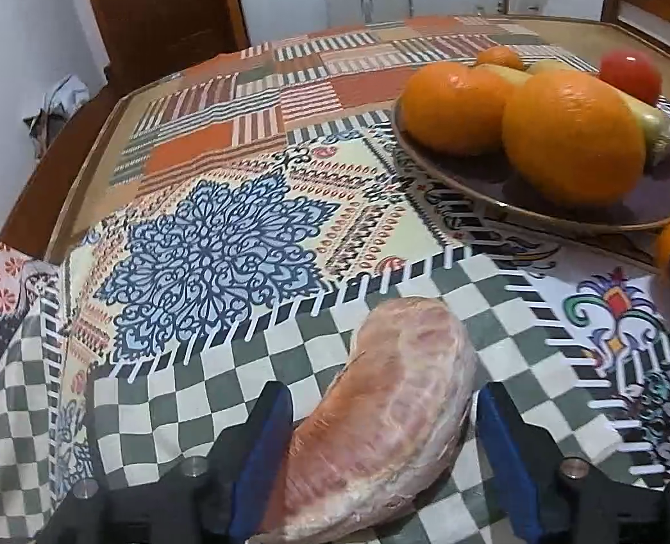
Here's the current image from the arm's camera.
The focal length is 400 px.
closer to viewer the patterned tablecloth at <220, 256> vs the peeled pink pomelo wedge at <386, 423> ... the peeled pink pomelo wedge
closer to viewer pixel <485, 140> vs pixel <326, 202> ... pixel <485, 140>
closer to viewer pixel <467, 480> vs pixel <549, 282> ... pixel <467, 480>
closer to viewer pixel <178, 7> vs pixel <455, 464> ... pixel <455, 464>
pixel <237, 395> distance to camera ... 145 mm
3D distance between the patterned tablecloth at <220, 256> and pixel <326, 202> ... 64 mm
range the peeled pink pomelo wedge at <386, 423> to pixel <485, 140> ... 139 mm
